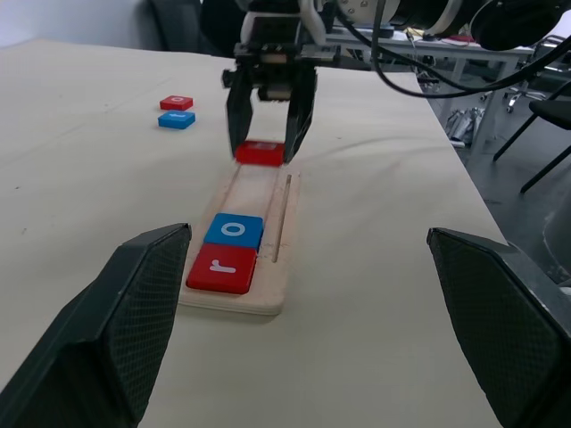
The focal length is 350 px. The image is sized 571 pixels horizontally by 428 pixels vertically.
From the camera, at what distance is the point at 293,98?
0.251m

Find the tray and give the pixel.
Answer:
(278,268)

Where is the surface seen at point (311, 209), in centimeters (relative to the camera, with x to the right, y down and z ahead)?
(2.1, -0.6, 28.8)

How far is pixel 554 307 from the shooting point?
0.061m

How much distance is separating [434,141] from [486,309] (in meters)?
0.403

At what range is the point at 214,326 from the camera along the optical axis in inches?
7.32

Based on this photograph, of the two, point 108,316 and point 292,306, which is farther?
point 292,306

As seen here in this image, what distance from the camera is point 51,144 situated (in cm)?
35.9

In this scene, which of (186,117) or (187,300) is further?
(186,117)

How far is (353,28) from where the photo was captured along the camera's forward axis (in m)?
0.293

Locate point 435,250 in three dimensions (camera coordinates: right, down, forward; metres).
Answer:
(0.043, 0.010, 0.101)

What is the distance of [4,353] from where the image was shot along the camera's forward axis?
16.8cm

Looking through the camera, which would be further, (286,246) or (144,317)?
(286,246)

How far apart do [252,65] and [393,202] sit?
161mm

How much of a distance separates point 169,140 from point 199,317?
0.256 meters

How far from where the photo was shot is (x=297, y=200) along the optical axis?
29.6 cm

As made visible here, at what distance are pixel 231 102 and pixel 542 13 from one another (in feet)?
0.839

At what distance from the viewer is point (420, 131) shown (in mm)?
461
